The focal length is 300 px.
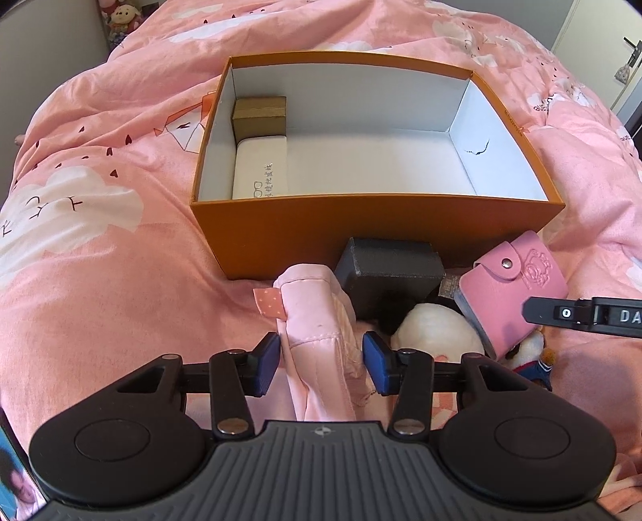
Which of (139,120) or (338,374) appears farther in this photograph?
(139,120)

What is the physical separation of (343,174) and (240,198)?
12.5cm

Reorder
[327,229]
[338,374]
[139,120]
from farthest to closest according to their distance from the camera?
[139,120]
[327,229]
[338,374]

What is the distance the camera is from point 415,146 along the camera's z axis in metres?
0.37

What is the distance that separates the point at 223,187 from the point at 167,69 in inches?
10.96

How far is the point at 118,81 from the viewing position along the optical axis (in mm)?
305

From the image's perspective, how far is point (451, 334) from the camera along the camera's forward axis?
19.4 centimetres

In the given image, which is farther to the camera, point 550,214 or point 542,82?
point 542,82

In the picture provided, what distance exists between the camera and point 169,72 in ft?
1.09

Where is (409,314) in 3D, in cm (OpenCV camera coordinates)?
(6.7, 3.5, 22.4)

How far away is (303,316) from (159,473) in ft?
0.40

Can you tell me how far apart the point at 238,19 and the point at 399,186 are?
41.2 centimetres

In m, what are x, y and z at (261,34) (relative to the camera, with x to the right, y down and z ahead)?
(-0.099, -0.374, 0.363)

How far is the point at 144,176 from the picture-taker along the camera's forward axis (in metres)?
0.28

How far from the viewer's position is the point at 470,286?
0.718 feet

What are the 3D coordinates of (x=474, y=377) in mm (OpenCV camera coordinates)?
(45, 32, 77)

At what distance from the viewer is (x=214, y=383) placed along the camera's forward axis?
8.0cm

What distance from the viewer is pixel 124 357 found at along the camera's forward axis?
140 millimetres

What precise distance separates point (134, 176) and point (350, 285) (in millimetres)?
260

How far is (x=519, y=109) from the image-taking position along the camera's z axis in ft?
1.47

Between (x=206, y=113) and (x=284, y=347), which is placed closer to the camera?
(x=284, y=347)

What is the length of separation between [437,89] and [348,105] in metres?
0.12

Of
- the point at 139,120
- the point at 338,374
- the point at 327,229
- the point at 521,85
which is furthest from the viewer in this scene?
the point at 521,85
